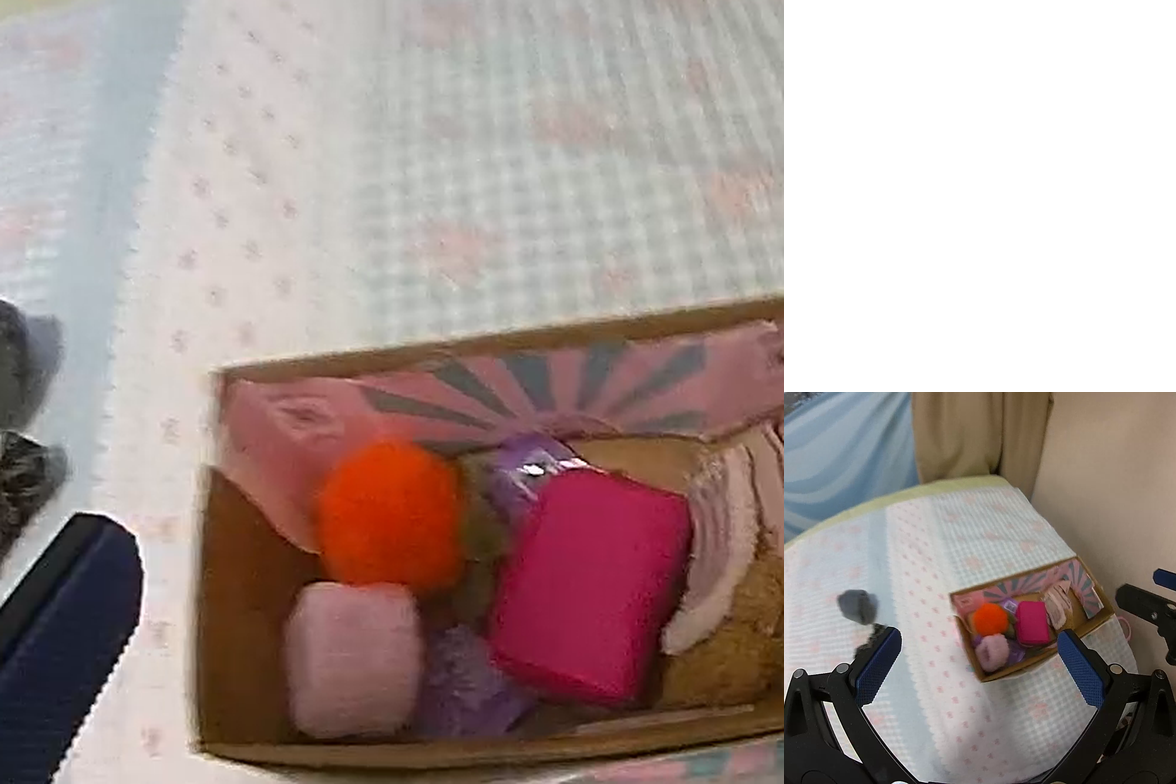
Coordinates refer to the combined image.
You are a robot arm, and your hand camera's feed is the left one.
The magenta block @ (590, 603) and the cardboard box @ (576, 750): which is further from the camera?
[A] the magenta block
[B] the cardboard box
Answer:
A
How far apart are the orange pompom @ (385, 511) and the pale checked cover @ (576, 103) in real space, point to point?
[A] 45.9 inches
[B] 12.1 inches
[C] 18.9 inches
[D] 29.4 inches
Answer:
B
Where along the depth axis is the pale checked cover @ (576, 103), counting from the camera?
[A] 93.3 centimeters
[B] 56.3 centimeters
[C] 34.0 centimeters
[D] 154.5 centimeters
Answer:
B
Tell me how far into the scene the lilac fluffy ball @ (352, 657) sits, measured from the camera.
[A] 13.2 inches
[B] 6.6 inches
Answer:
A
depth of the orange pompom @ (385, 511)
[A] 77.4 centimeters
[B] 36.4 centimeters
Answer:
B
